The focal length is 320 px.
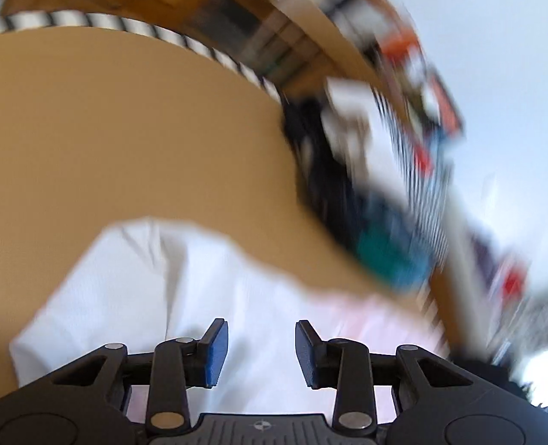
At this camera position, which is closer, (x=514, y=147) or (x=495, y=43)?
(x=495, y=43)

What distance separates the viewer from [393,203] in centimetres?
35.0

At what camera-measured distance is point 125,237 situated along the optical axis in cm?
17.9

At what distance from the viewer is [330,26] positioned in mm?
618

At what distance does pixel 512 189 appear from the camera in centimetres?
172.5

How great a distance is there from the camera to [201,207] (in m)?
0.25

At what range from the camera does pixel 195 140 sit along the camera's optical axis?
0.925 feet

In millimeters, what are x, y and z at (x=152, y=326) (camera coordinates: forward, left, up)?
(163, 67, -57)

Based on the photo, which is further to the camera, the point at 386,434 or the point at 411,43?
the point at 411,43

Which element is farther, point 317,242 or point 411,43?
point 411,43

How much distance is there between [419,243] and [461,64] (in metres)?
1.22

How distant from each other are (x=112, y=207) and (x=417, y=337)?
1.543ft

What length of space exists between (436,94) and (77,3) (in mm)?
1375

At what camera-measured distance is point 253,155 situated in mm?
342

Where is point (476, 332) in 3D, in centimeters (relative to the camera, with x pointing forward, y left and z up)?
(114.1, -89.3, -45.5)

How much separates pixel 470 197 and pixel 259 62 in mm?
1672

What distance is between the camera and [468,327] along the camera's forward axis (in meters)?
1.17

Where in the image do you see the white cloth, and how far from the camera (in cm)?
(156, 286), 17.7 cm
